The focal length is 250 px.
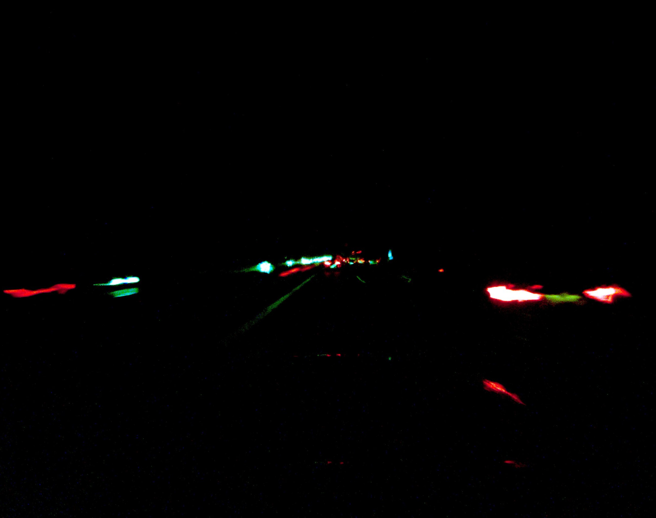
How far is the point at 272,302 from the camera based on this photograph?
8487 mm

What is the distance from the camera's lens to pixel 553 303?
8.25 feet

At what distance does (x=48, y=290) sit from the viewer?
13.4 meters

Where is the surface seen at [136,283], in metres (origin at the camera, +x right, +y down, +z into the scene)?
(-19.60, 2.60, 24.48)

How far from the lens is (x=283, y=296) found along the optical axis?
10.2 m

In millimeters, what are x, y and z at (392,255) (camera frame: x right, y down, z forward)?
(15957, -564, 65209)

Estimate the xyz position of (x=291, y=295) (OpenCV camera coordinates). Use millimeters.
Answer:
(-1804, 1629, 10675)

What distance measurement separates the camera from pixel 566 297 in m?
2.45

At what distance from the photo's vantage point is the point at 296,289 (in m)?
12.7

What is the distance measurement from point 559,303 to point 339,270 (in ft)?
89.6

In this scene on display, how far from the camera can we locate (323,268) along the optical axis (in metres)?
29.7

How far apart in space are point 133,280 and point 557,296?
31153 mm

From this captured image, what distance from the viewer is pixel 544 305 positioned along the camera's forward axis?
8.40ft

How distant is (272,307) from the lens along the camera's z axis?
7.85 meters
